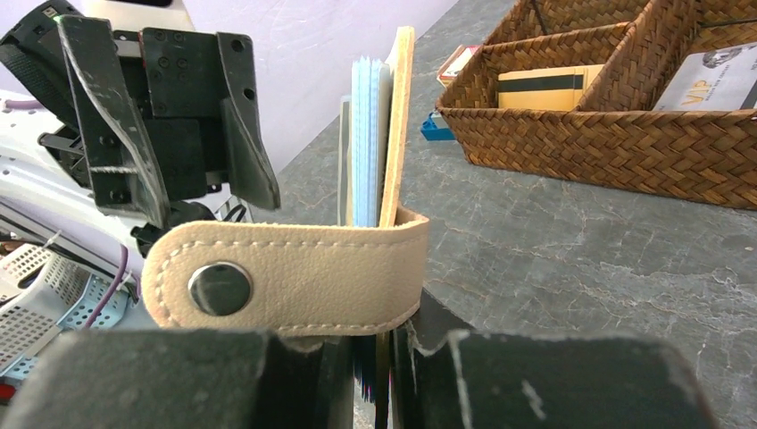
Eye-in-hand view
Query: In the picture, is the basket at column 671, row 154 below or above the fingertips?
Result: The basket at column 671, row 154 appears above the fingertips in the picture.
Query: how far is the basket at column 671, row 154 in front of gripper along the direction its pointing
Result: The basket at column 671, row 154 is 98 mm ahead.
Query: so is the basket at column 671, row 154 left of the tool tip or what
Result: No.
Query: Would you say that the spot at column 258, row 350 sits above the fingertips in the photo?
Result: No.
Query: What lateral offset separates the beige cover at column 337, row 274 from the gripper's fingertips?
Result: Estimate: 5 mm left.
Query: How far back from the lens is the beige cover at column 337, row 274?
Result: The camera is 70 mm from the beige cover at column 337, row 274.
